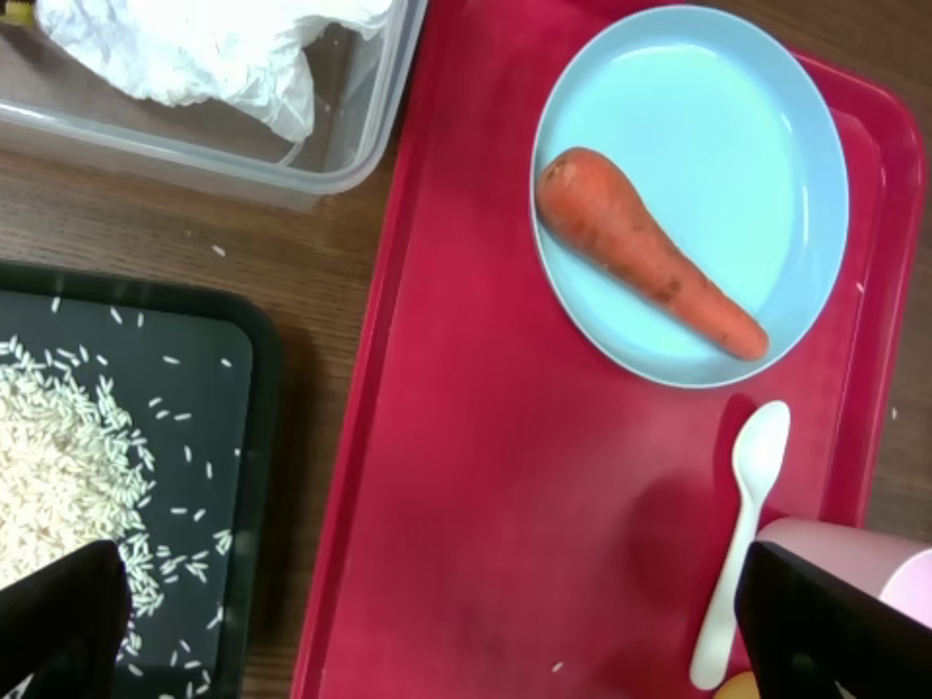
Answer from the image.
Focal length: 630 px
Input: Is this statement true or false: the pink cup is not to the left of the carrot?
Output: True
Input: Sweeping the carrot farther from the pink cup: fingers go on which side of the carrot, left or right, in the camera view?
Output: Right
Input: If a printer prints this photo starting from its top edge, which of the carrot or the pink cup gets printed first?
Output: The carrot
